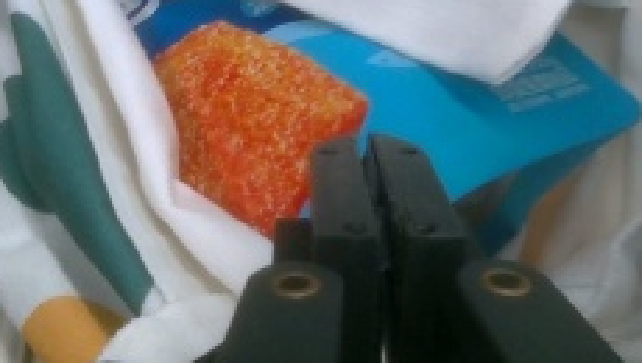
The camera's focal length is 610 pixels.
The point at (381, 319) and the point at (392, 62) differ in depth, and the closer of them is the point at (381, 319).
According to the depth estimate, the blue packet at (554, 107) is 18 centimetres from the camera.
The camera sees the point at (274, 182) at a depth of 17 centimetres.
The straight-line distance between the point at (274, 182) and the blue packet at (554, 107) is 8 centimetres.
